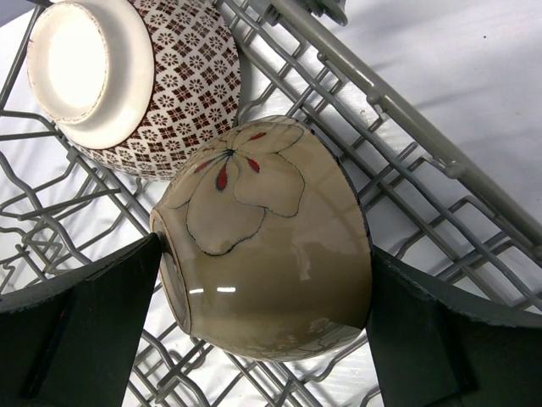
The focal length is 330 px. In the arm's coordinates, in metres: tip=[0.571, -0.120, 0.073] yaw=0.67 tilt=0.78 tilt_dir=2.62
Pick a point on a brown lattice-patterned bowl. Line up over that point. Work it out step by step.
Brown lattice-patterned bowl: at (174, 89)
Where the gripper would land: (256, 244)
Error right in the image ~ -0.045 m
Error up in the image ~ 0.070 m
Image right, in the arm's axes = (cos(yaw), sin(yaw)) = (cos(0.67), sin(0.67)) = (0.784, 0.621)
Image up, in the arm's axes = (-sin(yaw), cos(yaw)) = (-0.621, 0.784)
Move = error right * image right + error up * image up = -0.045 * (0.784, 0.621) + 0.070 * (-0.621, 0.784) = (-0.079, 0.027) m
New position = tip + move = (0.571, -0.120) + (-0.079, 0.027) = (0.492, -0.093) m
Length of the move = sqrt((-0.079)**2 + 0.027**2) = 0.083 m
Lined up before moving (within 0.02 m)? 0.083 >= 0.02, so no
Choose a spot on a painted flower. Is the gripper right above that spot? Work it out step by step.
Painted flower: at (227, 208)
Where the gripper would land: (256, 244)
Error right in the image ~ 0.005 m (measured in the arm's xy plane; from this camera angle, the point appears left of the landing spot)
Error up in the image ~ 0.023 m
Image right, in the arm's axes = (cos(yaw), sin(yaw)) = (cos(0.67), sin(0.67)) = (0.784, 0.621)
Image up, in the arm's axes = (-sin(yaw), cos(yaw)) = (-0.621, 0.784)
Move = error right * image right + error up * image up = 0.005 * (0.784, 0.621) + 0.023 * (-0.621, 0.784) = (-0.010, 0.021) m
New position = tip + move = (0.571, -0.120) + (-0.010, 0.021) = (0.561, -0.099) m
Length of the move = sqrt((-0.010)**2 + 0.021**2) = 0.023 m
Lined up (within 0.02 m)? 0.023 >= 0.02, so no
